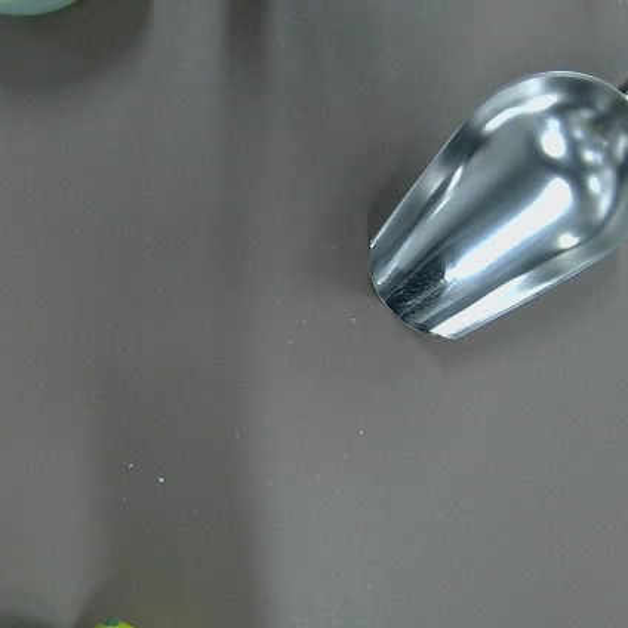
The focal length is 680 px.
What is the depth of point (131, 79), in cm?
39.6
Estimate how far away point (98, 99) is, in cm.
39.7
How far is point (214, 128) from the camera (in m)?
0.390
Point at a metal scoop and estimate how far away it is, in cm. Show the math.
Location: (542, 181)
Endpoints: (513, 82), (609, 251)
Span in pixels = sqrt((609 - 513)^2 + (251 - 82)^2) = 194 px
Real span: about 9.7 cm
Depth = focal length * real span / span in pixels = 680 * 9.7 / 194 = 34.0 cm
